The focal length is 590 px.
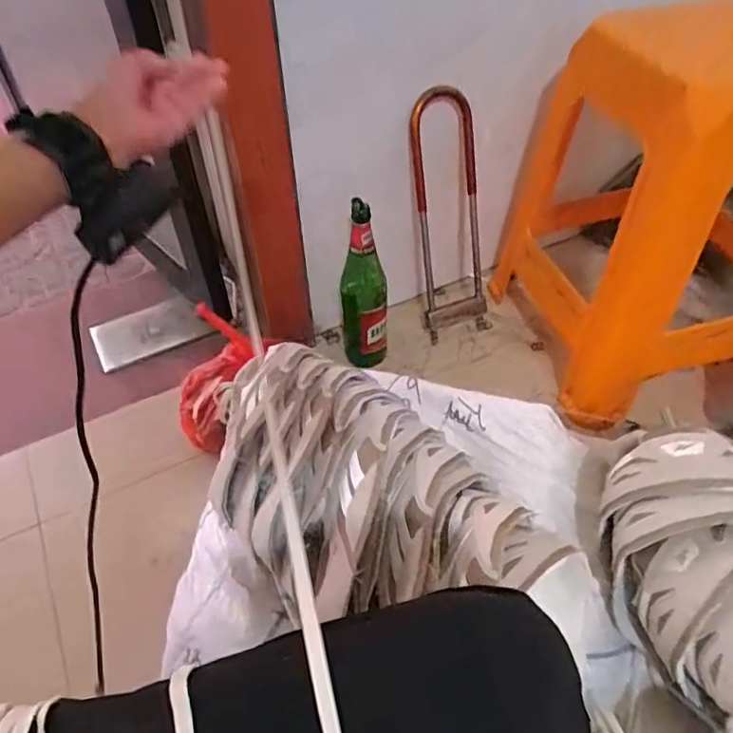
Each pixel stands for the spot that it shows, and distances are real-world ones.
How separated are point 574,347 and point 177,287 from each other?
2.170 feet

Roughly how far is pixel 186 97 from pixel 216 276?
0.516 meters

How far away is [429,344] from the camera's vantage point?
98.0 cm

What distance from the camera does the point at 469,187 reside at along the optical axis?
1.059 m

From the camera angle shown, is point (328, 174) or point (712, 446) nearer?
point (712, 446)

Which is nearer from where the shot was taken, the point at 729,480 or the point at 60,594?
the point at 729,480

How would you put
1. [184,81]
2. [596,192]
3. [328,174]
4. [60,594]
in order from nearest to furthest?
[184,81] < [60,594] < [328,174] < [596,192]

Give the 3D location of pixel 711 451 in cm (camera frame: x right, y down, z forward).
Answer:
(34.2, 8.4, 58.4)

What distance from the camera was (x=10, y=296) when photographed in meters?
1.046

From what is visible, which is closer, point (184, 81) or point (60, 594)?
point (184, 81)

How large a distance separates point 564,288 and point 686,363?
21.9 centimetres

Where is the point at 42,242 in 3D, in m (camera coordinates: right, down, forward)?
(-0.535, -0.204, 0.973)

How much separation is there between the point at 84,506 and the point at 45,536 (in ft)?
0.196

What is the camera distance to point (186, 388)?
862mm

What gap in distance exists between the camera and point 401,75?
806 millimetres

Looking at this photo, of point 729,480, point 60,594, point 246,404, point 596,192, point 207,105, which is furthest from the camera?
point 596,192

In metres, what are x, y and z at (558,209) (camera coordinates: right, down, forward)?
(0.352, -0.287, 1.078)

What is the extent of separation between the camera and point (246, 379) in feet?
2.314

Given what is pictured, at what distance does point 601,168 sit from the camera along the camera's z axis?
1.050m

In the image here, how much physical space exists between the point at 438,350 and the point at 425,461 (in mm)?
431

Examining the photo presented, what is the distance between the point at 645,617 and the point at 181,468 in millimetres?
583

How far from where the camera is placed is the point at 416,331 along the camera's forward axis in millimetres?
979

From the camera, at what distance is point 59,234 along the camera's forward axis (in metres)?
0.963
